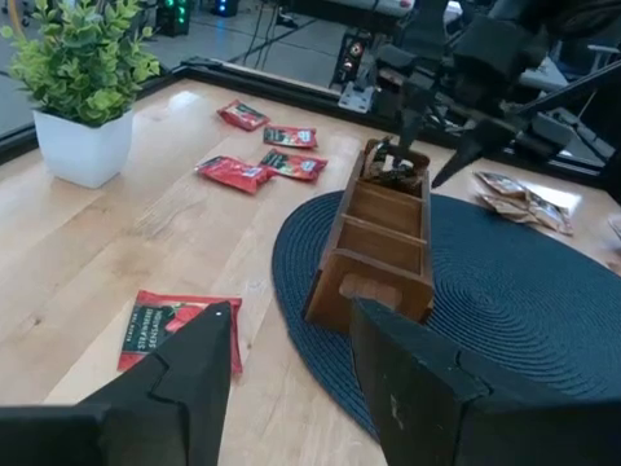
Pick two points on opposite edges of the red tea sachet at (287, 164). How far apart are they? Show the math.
Physical size: about 7.2 cm
Opposite edges: (262, 159), (319, 171)
Size in pixels = sqrt((319 - 262)^2 + (171 - 159)^2) = 58 px
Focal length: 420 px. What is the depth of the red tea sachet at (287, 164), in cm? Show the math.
Depth = focal length * physical size / size in pixels = 420 * 7.2 / 58 = 52.1 cm
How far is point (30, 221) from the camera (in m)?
0.356
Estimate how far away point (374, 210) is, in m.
0.372
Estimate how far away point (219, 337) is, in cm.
8.4
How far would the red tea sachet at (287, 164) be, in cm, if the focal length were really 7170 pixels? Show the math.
Depth = focal length * physical size / size in pixels = 7170 * 7.2 / 58 = 890.1 cm
